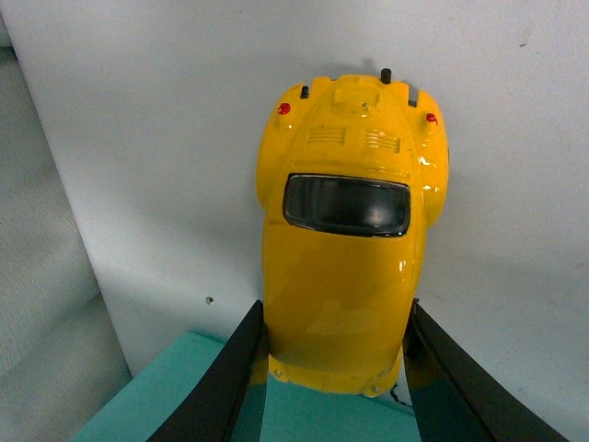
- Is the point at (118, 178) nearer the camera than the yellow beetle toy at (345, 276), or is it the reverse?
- The yellow beetle toy at (345, 276).
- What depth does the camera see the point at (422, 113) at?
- 8.1 centimeters.
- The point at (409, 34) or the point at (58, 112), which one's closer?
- The point at (409, 34).
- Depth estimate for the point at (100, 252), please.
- 17.7 centimeters.
